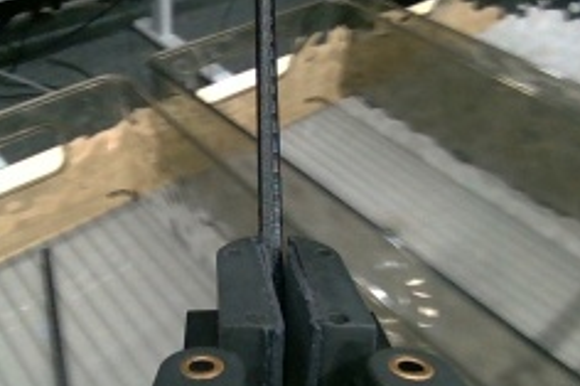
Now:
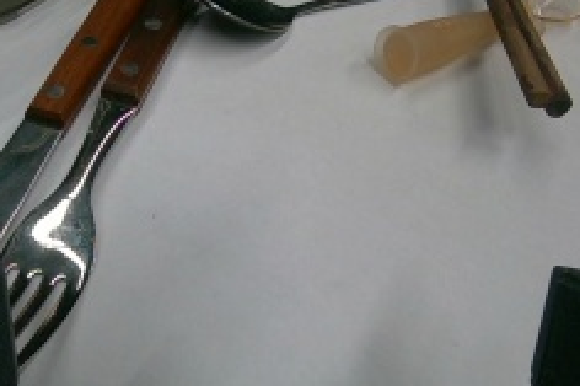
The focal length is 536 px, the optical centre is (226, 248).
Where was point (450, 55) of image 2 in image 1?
out of view
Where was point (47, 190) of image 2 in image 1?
out of view
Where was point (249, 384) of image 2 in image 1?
out of view
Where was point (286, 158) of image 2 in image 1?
out of view
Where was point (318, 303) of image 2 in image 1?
out of view
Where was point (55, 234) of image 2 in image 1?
out of view
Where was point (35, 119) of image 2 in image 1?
out of view
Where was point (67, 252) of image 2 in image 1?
out of view
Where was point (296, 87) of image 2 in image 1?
out of view
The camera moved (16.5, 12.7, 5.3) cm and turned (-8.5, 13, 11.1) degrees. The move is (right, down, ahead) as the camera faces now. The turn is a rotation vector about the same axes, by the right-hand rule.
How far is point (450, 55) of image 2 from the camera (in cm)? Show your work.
Match in image 1: out of view, so can't triangulate
Estimated depth: about 20.4 cm
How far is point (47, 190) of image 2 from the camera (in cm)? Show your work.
Match in image 1: out of view, so can't triangulate
Estimated depth: about 15.6 cm
